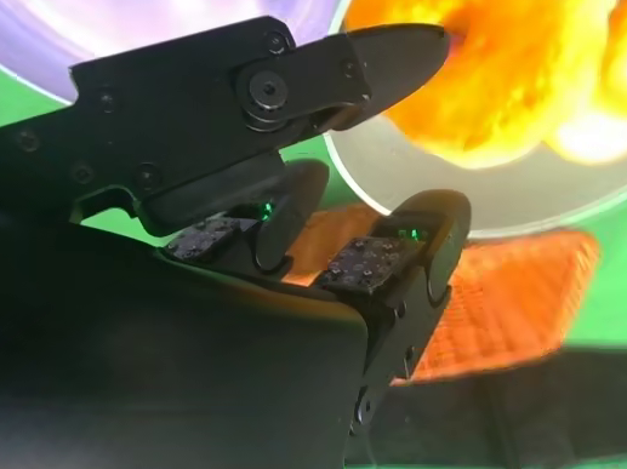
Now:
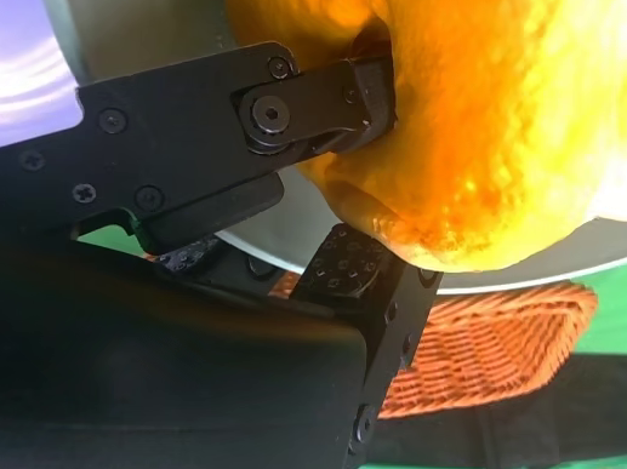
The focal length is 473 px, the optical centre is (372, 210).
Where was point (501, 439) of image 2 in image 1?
[518, 440]
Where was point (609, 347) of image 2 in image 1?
[612, 336]
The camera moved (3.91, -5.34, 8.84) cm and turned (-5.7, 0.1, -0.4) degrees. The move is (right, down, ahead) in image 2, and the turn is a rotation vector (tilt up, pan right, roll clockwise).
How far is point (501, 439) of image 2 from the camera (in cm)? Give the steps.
In image 1: (518, 440)
Lens distortion: small
Without the rotation = (518, 440) rotated by (5.7, -0.1, 0.4) degrees = (510, 385)
Shift in y = 385 − 439 = -54 px
Pixels from centre = 385 − 210 = 175 px
Depth = (focal length × move down − pixels from centre × move ahead) / shift = (473 × (-5.34) − 175 × 8.84) / (-54) = (-2525.82 − 1547) / (-54) = -4072.82 / (-54) = 75.4 cm
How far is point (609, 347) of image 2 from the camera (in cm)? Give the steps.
In image 1: (612, 336)
Lens distortion: small
Without the rotation = (612, 336) rotated by (5.7, -0.1, 0.4) degrees = (605, 288)
Shift in y = 288 − 347 = -59 px
Pixels from centre = 288 − 210 = 78 px
Depth = (focal length × move down − pixels from centre × move ahead) / shift = (473 × (-5.34) − 78 × 8.84) / (-59) = (-2525.82 − 689.52) / (-59) = -3215.34 / (-59) = 54.5 cm
